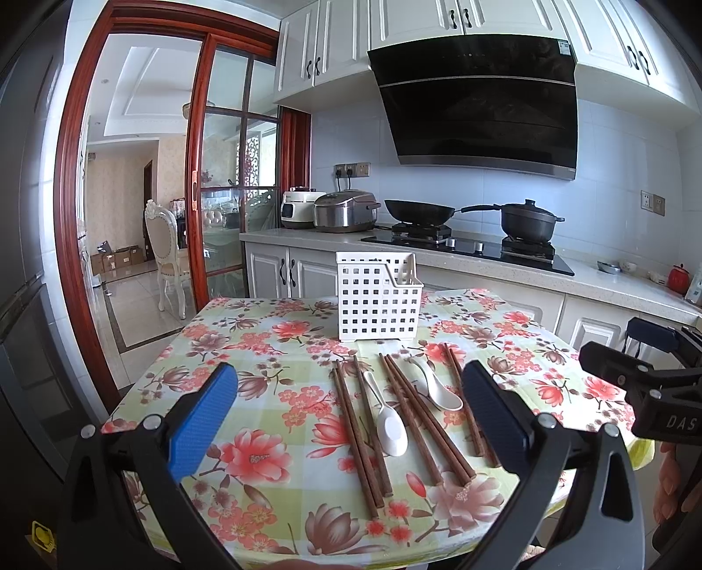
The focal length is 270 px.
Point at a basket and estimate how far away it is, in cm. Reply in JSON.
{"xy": [378, 286], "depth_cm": 44.9}
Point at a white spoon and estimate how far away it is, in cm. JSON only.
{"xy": [388, 424], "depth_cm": 26.8}
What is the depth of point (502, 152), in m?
0.96
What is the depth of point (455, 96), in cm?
88.7
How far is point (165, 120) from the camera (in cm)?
319.0
